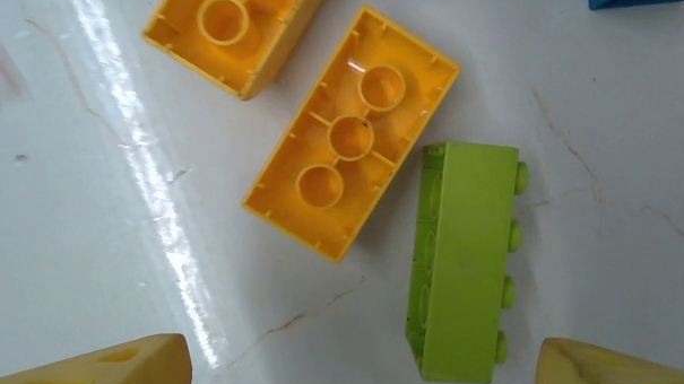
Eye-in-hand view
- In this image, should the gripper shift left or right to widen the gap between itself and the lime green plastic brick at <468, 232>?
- Left
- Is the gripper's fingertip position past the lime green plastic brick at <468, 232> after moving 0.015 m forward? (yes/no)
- No
